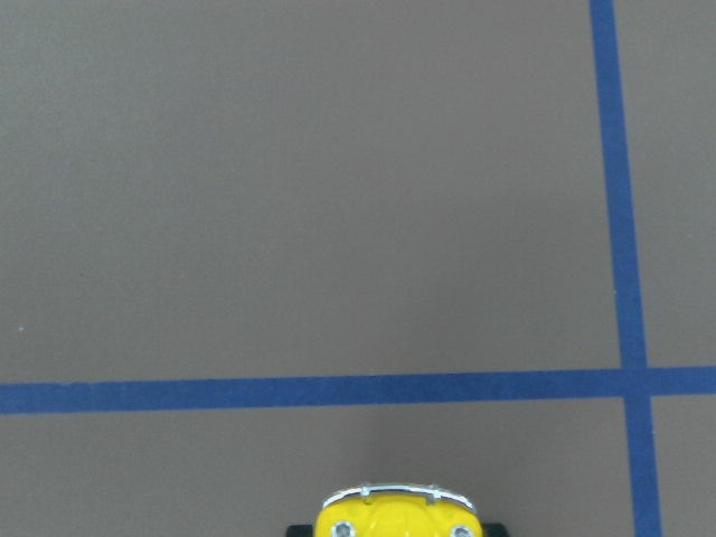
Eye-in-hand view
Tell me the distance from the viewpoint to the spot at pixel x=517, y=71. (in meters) 0.209 meters
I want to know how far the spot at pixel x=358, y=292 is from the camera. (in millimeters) 193 millimeters
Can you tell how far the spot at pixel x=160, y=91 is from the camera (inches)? 7.8 inches
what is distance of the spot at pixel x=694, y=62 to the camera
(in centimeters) 21.6 centimeters
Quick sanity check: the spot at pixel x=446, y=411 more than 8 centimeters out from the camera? yes
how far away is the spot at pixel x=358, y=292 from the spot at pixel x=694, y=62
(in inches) 6.7 inches
